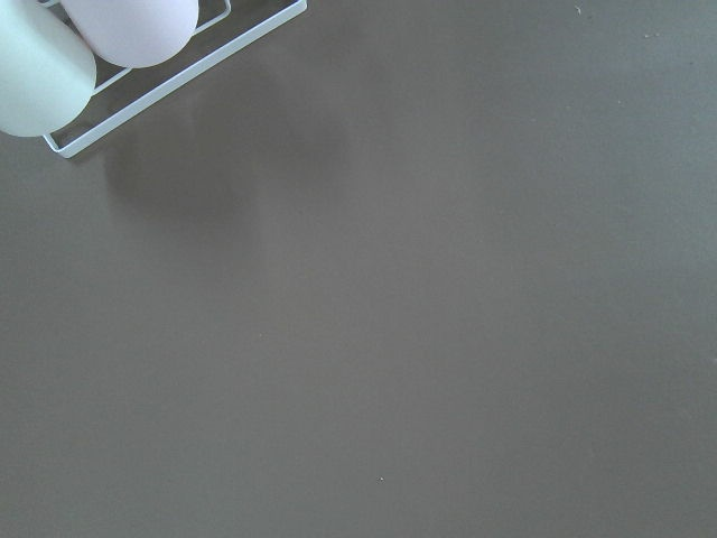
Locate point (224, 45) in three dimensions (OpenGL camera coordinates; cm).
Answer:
(-10.6, 17.9, -41.2)

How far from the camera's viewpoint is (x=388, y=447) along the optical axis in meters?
0.392

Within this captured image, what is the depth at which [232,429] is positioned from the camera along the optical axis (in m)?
0.390

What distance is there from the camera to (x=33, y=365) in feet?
1.280

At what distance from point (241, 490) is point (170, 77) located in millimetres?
322

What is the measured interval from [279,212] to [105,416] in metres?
0.201

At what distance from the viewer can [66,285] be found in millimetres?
397

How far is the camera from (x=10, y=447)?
383mm

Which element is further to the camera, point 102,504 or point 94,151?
point 94,151

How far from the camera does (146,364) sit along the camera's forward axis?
0.393 meters

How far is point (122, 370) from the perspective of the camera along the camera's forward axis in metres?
0.392

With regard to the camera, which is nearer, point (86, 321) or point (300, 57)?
point (86, 321)

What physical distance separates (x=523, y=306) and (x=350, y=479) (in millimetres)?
187

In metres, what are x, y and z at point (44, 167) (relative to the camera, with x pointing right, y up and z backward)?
(-0.246, 0.082, -0.407)

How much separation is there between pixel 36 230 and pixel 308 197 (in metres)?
0.211

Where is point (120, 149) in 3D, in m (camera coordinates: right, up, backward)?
(-0.188, 0.096, -0.410)

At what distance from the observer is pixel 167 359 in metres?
0.394

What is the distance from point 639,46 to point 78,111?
1.422 ft

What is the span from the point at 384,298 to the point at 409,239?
0.167 ft

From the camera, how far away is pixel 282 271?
404mm
